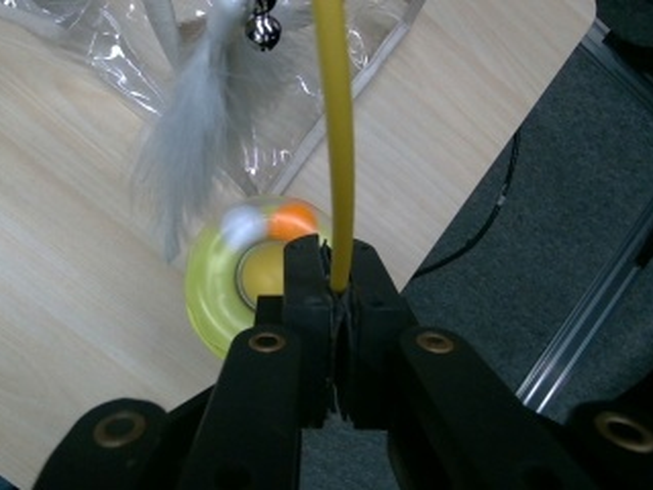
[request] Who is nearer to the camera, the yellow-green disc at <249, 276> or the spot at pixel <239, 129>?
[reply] the yellow-green disc at <249, 276>
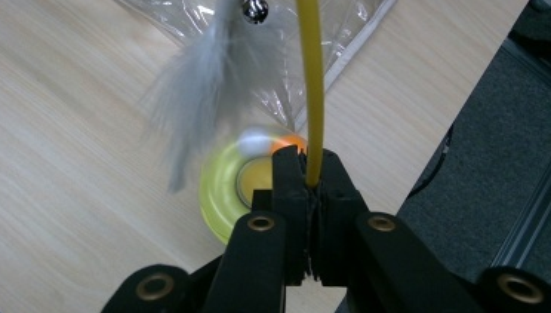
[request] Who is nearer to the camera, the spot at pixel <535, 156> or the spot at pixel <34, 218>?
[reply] the spot at pixel <34, 218>
